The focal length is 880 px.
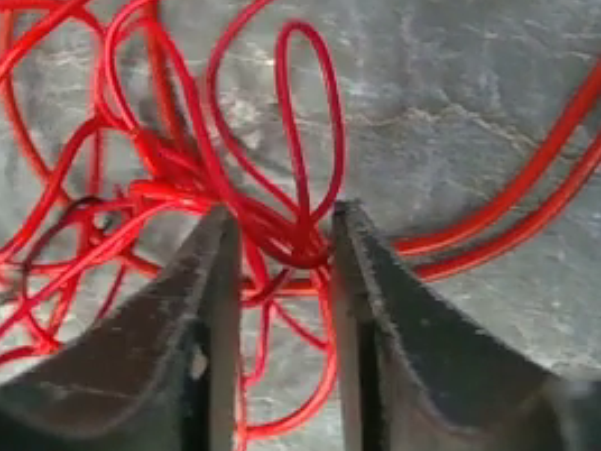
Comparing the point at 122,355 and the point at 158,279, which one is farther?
the point at 158,279

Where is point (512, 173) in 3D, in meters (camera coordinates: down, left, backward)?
(-0.010, -0.040, -0.166)

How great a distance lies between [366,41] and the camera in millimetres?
167

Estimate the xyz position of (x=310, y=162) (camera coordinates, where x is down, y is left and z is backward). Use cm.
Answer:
(-1.3, -0.2, -17.8)

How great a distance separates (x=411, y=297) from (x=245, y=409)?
105 millimetres

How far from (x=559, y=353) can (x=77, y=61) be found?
4.62 inches

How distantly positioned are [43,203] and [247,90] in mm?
57

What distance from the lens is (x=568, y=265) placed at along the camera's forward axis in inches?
6.60

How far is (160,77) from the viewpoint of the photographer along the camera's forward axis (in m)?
0.181

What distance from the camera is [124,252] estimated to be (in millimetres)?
196

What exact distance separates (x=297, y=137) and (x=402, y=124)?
21mm

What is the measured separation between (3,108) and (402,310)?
133mm

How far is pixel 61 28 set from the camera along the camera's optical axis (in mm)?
189

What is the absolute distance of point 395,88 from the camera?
168mm

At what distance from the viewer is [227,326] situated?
96 millimetres

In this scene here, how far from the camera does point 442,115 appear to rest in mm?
167

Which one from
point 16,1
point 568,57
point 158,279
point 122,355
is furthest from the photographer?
point 16,1

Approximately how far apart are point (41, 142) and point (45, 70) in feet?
0.055

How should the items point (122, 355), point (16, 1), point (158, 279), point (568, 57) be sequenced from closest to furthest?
point (122, 355)
point (158, 279)
point (568, 57)
point (16, 1)

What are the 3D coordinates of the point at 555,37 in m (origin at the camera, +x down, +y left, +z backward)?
(-0.034, -0.046, -0.155)

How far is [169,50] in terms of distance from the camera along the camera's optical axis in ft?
0.585

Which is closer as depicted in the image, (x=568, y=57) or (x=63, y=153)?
(x=568, y=57)

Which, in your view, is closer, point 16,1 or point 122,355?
point 122,355
